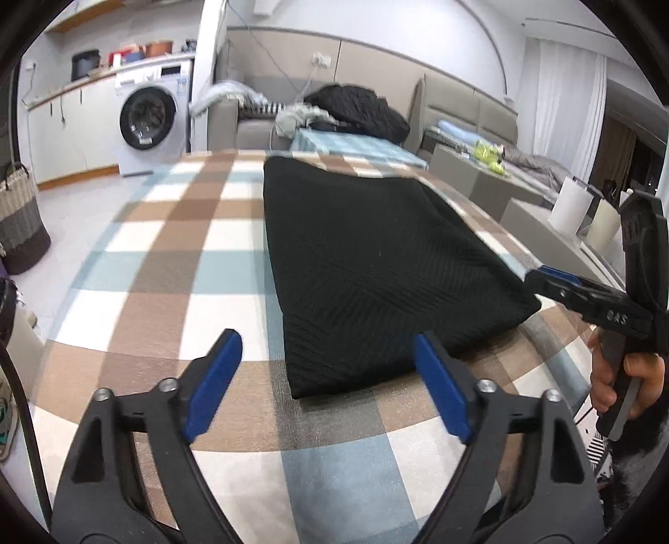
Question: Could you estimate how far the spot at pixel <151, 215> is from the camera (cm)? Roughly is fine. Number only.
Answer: 32

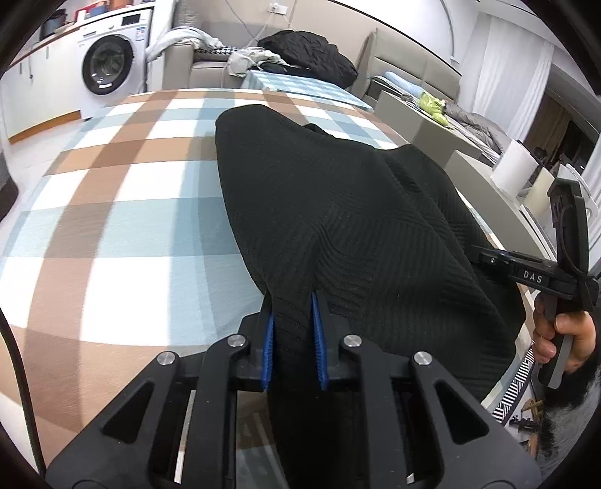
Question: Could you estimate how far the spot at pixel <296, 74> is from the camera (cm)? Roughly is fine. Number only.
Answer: 165

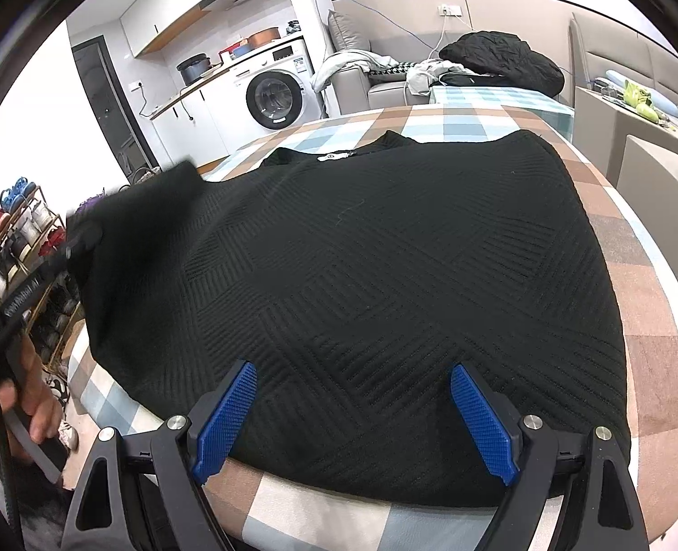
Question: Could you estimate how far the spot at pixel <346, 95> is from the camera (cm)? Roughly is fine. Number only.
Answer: 184

